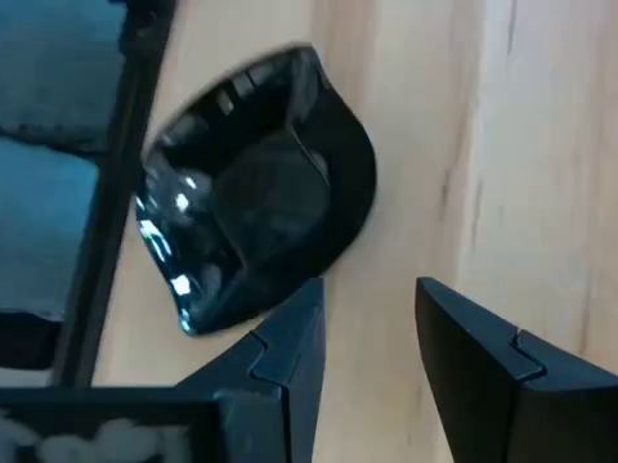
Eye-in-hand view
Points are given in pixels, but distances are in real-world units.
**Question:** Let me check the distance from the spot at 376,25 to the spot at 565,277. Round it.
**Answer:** 5 inches or so.

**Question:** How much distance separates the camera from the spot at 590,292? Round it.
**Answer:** I'd say 5 inches.

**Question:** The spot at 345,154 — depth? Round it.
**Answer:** 6 inches, roughly.

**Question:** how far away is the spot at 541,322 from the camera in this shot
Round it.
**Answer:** The depth is 6 inches.

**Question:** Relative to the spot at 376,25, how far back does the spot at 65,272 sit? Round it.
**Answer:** Roughly 11 inches farther from the camera.

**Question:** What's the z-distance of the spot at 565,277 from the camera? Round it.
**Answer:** Around 6 inches.

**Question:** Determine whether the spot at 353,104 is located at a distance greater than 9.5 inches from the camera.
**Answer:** No.

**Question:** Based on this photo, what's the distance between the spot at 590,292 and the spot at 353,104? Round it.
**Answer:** Best guess: 4 inches.

